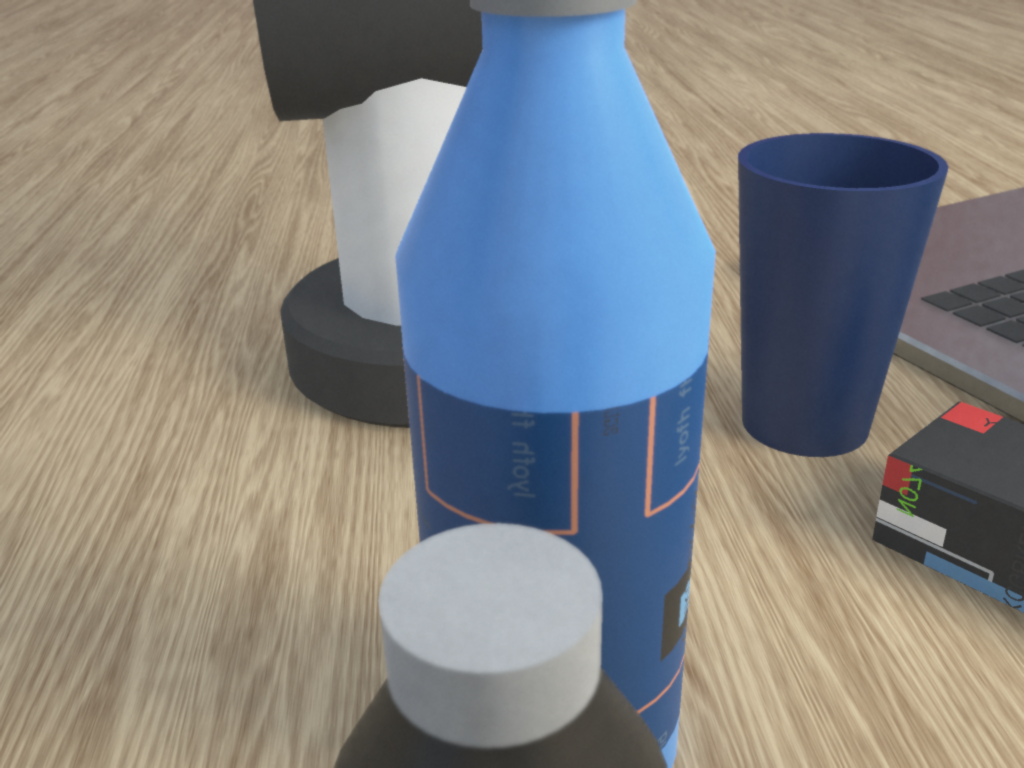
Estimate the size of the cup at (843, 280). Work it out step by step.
Physical span ~ 12.2 cm
Edges: (843, 134), (843, 453)
Span in pixels = 453 - 134 = 319 px
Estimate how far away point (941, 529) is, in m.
0.315
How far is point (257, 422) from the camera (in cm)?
41.6
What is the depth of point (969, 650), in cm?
29.2
